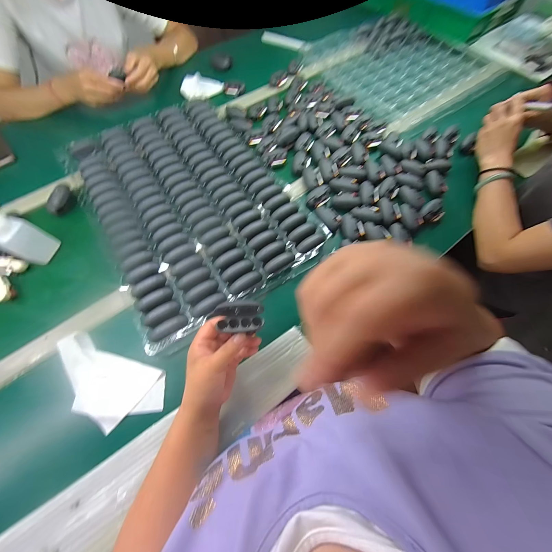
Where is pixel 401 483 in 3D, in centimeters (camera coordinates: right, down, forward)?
(9.1, 15.1, 16.9)

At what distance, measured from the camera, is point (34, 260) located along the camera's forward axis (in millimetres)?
450

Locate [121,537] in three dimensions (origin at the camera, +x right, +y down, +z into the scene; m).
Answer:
(-0.180, 0.304, 0.270)

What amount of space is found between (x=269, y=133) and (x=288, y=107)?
4.77 inches

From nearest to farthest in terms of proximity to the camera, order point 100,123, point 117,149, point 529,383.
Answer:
point 529,383, point 117,149, point 100,123

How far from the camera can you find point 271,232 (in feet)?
1.548

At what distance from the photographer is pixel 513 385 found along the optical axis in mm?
197

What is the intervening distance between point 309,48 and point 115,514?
3.819 feet

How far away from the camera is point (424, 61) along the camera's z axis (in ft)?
2.312

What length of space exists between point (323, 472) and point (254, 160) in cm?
58.2

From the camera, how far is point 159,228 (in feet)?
1.567

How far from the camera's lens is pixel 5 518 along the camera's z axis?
0.403 meters

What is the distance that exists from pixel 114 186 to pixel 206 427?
52.8 cm

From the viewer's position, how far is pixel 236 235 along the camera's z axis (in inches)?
18.52

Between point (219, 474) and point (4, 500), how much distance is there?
476 mm

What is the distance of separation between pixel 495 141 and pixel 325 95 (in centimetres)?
42.7

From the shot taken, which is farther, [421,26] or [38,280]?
[421,26]

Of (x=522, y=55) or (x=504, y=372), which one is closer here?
(x=504, y=372)

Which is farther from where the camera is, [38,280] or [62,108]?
[62,108]

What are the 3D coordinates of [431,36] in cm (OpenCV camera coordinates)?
(50.2, -77.4, 74.8)

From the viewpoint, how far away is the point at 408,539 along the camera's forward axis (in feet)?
0.478

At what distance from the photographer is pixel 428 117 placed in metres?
0.610

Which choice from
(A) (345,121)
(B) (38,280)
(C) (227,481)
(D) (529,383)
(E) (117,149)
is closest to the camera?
(D) (529,383)
